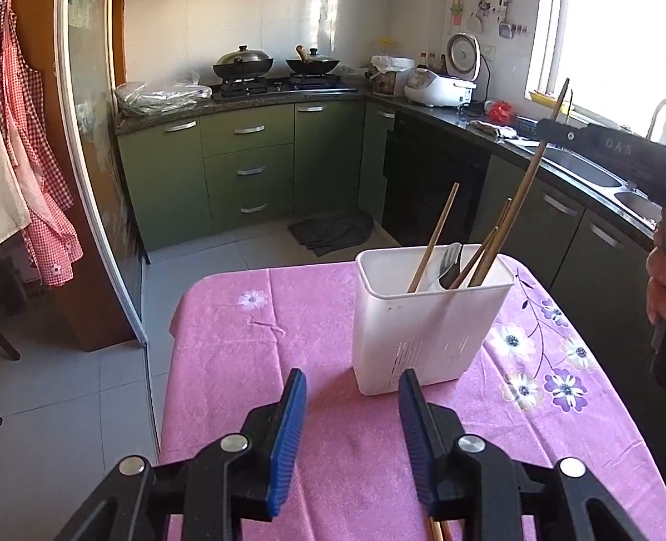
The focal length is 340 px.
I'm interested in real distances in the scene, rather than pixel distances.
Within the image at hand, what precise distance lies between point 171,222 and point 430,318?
5.550ft

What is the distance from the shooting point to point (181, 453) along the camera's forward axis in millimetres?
295

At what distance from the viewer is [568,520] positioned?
44 millimetres

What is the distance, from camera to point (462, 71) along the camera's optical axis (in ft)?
4.697

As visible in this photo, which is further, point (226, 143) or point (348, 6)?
point (348, 6)

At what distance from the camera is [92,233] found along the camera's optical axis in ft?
3.047

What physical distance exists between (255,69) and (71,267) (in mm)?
1280

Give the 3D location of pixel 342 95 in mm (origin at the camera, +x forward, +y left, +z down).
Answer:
(1630, -38, -918)

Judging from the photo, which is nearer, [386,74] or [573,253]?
[573,253]

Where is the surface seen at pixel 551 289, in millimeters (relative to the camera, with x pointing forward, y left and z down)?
(940, -703, 50)

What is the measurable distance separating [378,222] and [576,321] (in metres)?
1.244

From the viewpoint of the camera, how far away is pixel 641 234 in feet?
1.990

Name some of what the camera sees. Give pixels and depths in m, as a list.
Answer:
- white utensil holder [426,332]: 0.302 m
- dark fork [447,266]: 0.329 m
- bench [243,332]: 0.436 m

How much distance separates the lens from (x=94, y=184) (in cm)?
97.7

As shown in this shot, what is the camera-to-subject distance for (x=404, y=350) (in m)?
0.314

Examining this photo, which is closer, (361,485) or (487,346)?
(361,485)

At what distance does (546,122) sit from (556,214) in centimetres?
83.2

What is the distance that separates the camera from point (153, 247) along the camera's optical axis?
66.76 inches
